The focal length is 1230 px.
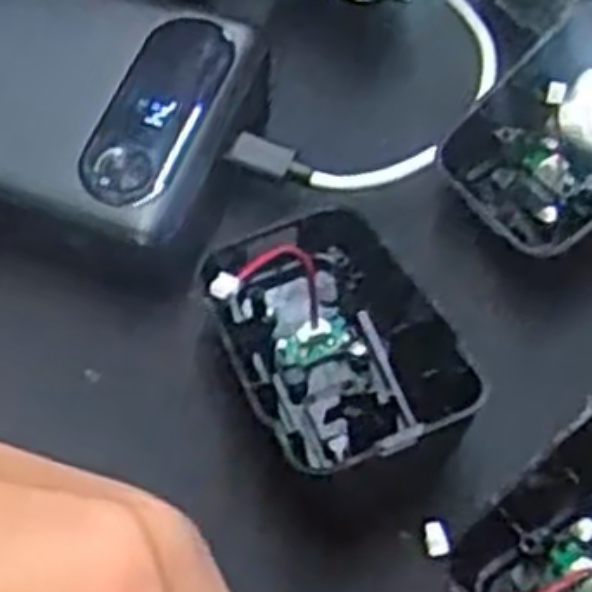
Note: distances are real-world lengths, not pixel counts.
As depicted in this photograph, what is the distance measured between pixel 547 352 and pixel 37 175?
13.3 centimetres

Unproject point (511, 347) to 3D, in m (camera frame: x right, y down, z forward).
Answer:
(0.054, 0.013, 0.312)

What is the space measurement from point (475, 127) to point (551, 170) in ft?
0.072

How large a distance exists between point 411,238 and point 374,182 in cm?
1.8

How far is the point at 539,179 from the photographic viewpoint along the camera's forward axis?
11.87 inches

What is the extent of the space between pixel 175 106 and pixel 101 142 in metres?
0.020

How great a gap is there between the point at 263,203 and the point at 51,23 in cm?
7.2

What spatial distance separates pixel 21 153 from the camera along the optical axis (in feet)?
0.954

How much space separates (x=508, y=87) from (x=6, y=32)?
0.127 metres

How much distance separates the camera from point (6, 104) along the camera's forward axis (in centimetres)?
29.5

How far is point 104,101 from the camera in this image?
29.6cm

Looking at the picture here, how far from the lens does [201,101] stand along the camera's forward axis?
294mm

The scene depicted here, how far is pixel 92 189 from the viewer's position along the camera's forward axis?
0.284 m

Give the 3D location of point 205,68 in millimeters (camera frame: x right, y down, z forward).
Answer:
(-22, -55, 296)

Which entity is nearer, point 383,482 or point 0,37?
point 383,482

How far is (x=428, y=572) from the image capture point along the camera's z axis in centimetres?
27.0

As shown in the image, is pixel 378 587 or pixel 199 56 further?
pixel 199 56

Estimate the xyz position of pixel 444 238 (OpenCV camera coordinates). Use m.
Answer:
(0.037, -0.015, 0.310)

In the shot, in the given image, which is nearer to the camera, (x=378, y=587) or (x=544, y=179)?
(x=378, y=587)

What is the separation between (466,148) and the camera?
11.82 inches

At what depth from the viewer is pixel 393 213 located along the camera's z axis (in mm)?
305
